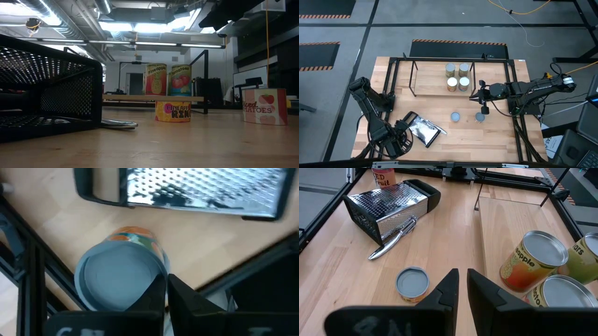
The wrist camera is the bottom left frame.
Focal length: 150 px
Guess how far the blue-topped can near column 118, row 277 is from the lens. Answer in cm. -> around 11.6 centimeters
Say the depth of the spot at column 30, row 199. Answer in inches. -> around 8.3 inches
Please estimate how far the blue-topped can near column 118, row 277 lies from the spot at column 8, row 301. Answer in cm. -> around 26.7 centimeters
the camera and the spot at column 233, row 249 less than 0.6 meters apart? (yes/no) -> yes
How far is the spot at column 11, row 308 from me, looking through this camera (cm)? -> around 26.1 centimeters
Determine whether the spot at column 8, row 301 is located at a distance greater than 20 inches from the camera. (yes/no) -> no
